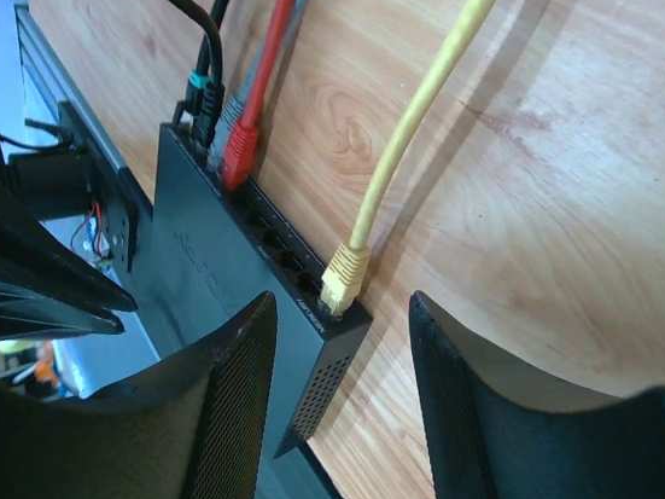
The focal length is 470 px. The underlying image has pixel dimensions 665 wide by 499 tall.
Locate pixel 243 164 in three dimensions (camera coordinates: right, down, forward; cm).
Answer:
(-4.1, -4.0, 21.9)

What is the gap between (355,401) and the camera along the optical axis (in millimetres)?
215

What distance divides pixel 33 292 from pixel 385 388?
0.149m

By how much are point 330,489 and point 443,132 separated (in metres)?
0.197

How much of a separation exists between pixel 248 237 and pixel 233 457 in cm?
12.5

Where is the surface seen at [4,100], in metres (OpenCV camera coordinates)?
(-0.449, -0.203, 0.642)

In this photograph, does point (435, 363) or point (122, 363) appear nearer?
point (435, 363)

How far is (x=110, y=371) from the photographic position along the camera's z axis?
0.582 metres

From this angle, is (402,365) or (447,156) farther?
(402,365)

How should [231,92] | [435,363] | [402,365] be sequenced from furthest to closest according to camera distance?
[231,92] > [402,365] > [435,363]

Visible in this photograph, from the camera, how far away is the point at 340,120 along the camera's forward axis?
0.591ft

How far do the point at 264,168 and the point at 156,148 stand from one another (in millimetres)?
142

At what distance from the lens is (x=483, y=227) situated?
0.142m

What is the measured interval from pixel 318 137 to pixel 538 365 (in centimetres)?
11.9

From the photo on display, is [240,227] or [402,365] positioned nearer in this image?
[402,365]

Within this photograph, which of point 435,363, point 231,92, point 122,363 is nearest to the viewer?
point 435,363

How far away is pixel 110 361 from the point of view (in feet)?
1.877

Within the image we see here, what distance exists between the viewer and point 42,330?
0.214 m

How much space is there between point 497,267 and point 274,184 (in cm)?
12.1

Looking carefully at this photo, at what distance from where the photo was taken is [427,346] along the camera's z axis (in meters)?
0.115

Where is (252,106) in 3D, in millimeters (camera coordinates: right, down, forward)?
(-34, -61, 200)

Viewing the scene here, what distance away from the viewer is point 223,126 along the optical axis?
8.69 inches

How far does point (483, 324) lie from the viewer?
0.150 meters
